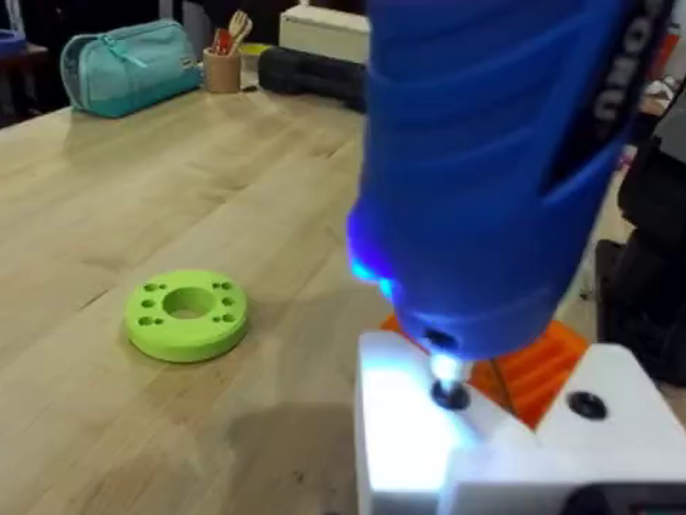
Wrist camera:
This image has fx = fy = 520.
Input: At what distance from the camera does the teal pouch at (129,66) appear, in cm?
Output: 71.9 cm
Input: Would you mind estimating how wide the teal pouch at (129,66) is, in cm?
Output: 11.6 cm
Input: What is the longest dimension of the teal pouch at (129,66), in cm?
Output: 20.7 cm
